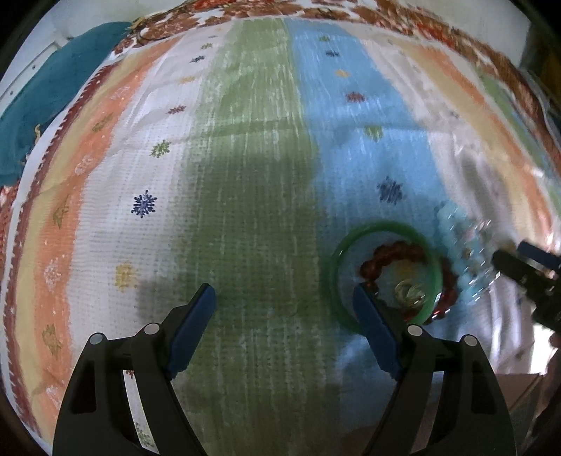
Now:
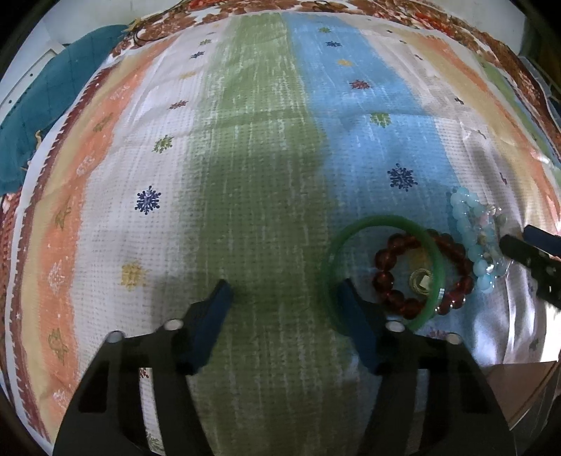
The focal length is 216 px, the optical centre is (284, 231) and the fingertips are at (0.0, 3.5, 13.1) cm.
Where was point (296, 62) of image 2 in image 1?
[294, 72]
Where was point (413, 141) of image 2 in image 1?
[404, 155]
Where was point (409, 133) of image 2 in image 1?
[401, 148]
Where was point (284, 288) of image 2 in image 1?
[272, 294]
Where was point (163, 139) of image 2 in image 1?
[161, 144]
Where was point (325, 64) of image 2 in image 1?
[323, 74]
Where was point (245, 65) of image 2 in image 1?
[244, 72]
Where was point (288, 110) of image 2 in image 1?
[283, 121]
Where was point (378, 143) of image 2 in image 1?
[369, 157]
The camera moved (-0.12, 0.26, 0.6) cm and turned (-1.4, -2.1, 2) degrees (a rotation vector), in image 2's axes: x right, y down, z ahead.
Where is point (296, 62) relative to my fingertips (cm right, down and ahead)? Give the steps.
Match in image 1: (294, 72)
Lens distortion: too large to triangulate
Estimated depth ≈ 18.9 cm
Right of the camera ≈ 1.3 cm
Down from the camera ≈ -19.1 cm
Offset = (right, down, depth) - fingertips = (1.3, -19.1, 18.9) - (0.0, 3.5, 13.1) = (1.3, -22.6, 5.8) cm
Would closing now pinch that exact spot? no
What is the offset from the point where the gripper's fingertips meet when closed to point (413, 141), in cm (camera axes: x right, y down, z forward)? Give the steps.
Match in image 1: (404, 155)
Lens distortion: too large to triangulate
Estimated depth ≈ 14.5 cm
Right of the camera ≈ 10.7 cm
Down from the camera ≈ -7.5 cm
Offset = (right, down, depth) - fingertips = (10.7, -7.5, 14.5) - (0.0, 3.5, 13.1) = (10.7, -11.0, 1.4) cm
Would closing now pinch that exact spot? no
